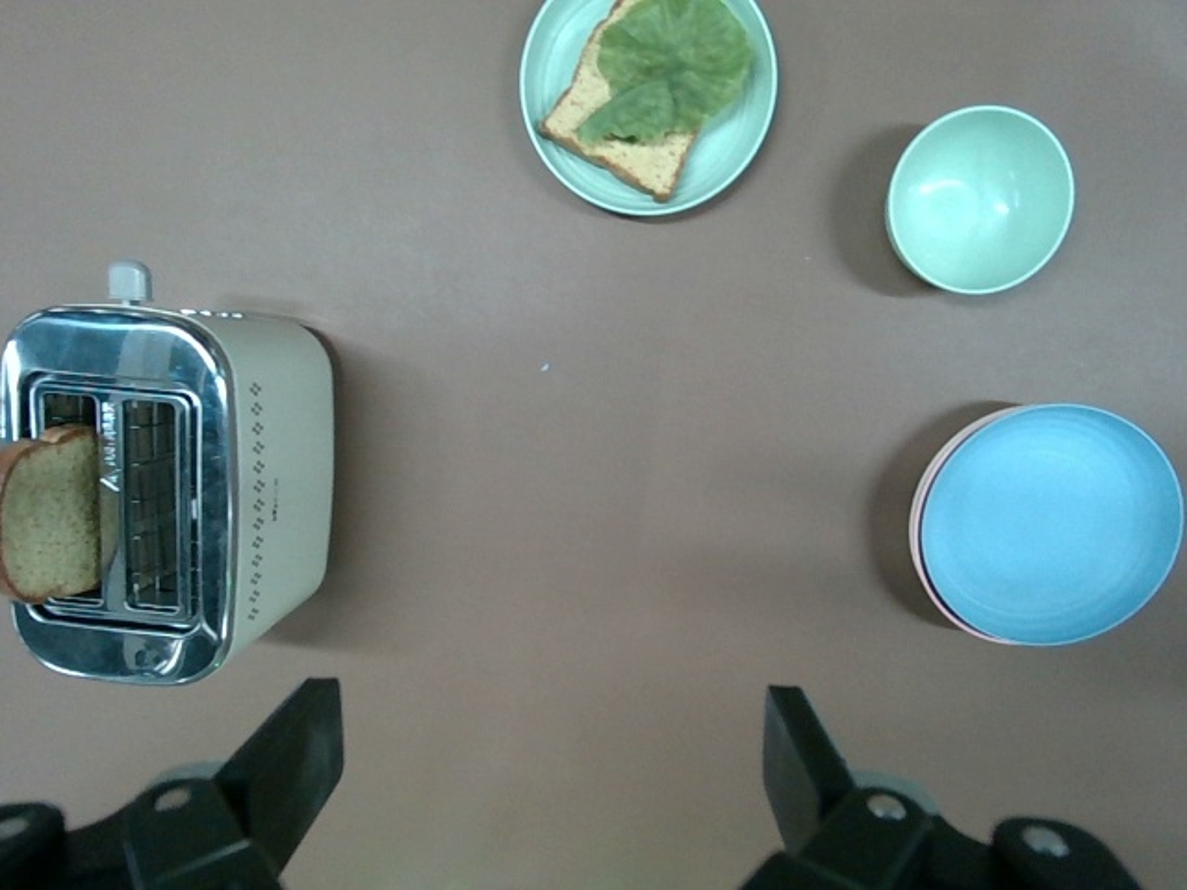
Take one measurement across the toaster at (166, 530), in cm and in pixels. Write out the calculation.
Actual span: about 24.5 cm
Edge pixels: (166, 310), (166, 683)
Span in the image = 683 - 310 = 373 px
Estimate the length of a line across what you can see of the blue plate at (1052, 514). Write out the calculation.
Actual span: about 20.0 cm
Edge pixels: (1051, 405), (1051, 644)
Span in the image = 644 - 405 = 239 px
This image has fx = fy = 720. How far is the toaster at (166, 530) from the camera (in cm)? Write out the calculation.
Distance = focal length * actual span / span in the image = 720 * 24.5 / 373 = 47.3 cm
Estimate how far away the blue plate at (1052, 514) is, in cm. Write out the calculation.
Distance = focal length * actual span / span in the image = 720 * 20.0 / 239 = 60.3 cm
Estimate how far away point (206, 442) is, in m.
0.45
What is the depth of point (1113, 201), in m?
0.58
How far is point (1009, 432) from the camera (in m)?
0.59
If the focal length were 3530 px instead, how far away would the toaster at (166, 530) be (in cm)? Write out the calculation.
Distance = focal length * actual span / span in the image = 3530 * 24.5 / 373 = 231.9 cm
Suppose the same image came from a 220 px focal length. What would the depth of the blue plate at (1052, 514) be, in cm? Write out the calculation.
Distance = focal length * actual span / span in the image = 220 * 20.0 / 239 = 18.4 cm
